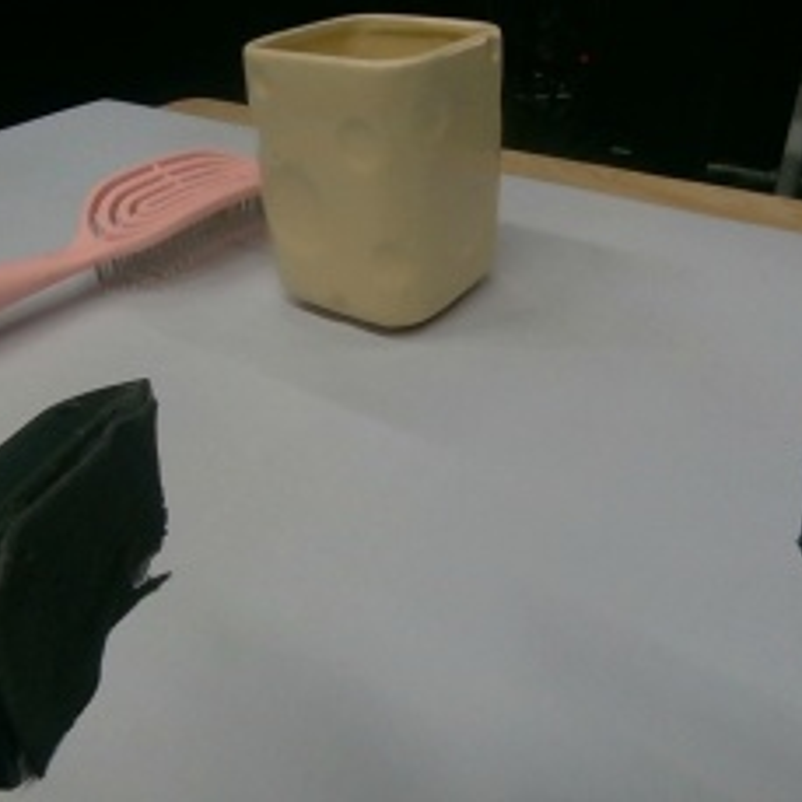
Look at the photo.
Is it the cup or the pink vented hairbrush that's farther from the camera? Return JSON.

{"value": "pink vented hairbrush"}

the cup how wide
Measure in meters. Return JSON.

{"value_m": 0.096}

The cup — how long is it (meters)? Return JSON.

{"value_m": 0.139}

